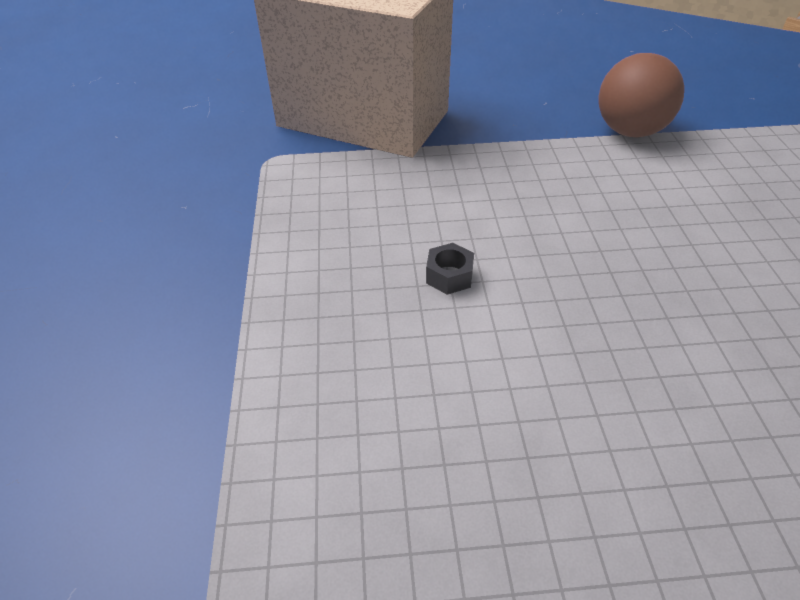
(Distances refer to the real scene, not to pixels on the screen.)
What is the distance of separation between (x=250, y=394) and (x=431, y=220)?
12.1 centimetres

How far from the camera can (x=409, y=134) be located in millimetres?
316

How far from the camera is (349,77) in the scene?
30.7 cm

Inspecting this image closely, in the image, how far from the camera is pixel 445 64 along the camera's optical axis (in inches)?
13.05

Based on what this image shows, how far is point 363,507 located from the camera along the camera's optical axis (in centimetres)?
19.2

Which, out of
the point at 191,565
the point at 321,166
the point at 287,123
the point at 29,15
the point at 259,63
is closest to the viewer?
the point at 191,565

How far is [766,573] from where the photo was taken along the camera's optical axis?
0.18 meters

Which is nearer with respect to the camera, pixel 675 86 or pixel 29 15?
pixel 675 86

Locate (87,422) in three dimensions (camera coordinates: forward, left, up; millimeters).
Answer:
(215, 110, -43)

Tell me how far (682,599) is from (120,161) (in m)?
0.32

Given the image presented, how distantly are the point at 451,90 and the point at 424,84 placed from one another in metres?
0.07

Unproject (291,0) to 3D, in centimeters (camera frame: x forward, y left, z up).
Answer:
(29.1, 5.2, 14.3)

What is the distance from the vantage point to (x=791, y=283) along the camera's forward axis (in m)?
0.26

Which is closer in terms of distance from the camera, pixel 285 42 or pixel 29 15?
pixel 285 42

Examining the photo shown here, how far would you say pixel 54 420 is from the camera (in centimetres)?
21.6

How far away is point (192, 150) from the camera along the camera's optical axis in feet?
1.10

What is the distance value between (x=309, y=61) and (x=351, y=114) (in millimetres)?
33
